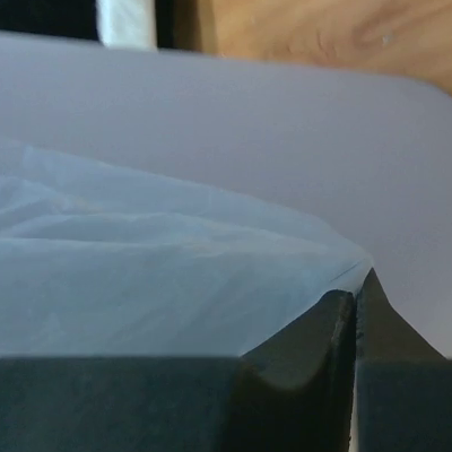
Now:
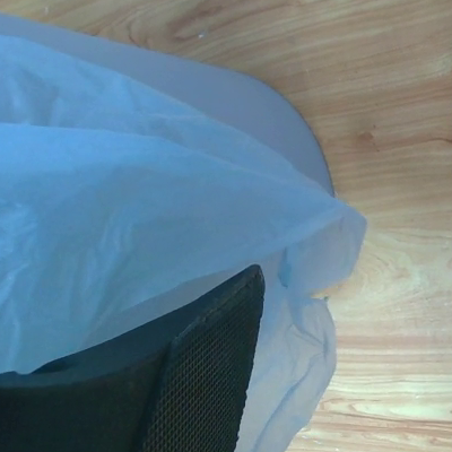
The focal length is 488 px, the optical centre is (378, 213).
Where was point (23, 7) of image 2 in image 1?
[236, 19]
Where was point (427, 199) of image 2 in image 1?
out of view
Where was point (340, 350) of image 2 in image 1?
out of view
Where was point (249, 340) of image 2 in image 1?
on the gripper
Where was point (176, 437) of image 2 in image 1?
on the gripper
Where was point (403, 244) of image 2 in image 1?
out of view
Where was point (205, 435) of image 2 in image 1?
on the gripper
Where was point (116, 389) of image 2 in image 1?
on the gripper
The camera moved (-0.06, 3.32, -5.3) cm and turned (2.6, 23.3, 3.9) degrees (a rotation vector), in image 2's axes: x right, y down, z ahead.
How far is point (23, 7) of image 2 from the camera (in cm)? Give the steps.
Match in image 1: (236, 19)
Lens distortion: too large to triangulate
Depth by eye: about 40.7 cm
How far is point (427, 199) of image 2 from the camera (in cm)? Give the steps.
Match in image 1: out of view, so can't triangulate
Depth by eye: about 29.8 cm
